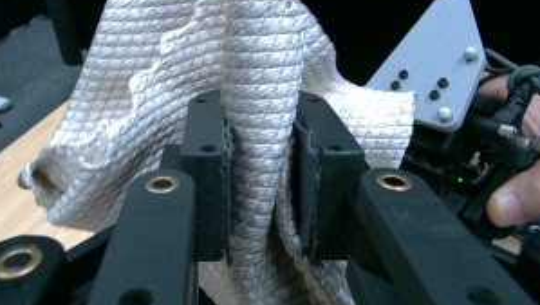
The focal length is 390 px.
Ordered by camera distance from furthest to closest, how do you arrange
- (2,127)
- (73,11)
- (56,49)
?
(56,49), (2,127), (73,11)

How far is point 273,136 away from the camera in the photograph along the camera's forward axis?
9.0cm

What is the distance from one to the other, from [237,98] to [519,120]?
0.143 metres

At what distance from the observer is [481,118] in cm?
18.0

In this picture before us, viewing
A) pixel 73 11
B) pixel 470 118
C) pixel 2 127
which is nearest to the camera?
pixel 470 118

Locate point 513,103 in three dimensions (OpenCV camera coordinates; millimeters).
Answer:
(105, -21, 180)

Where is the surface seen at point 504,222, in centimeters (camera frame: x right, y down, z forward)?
(10.7, 3.2, 19.3)

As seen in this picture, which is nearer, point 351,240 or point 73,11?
point 351,240

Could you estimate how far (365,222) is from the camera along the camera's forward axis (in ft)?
0.244

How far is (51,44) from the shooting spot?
6.572 feet

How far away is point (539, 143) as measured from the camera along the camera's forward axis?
0.663 feet

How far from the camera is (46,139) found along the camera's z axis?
19.86 inches

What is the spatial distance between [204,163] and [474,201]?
16.9cm

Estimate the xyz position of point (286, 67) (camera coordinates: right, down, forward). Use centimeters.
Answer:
(0.3, -1.9, 8.8)

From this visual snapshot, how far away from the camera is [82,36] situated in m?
1.386

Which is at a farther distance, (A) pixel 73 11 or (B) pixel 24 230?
(A) pixel 73 11

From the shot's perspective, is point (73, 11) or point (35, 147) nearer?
point (35, 147)

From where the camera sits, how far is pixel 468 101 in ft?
0.561

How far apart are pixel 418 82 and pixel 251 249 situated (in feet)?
0.424

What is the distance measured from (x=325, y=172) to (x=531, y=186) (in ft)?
0.498

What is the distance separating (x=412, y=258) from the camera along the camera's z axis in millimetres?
58

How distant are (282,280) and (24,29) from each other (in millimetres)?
2636
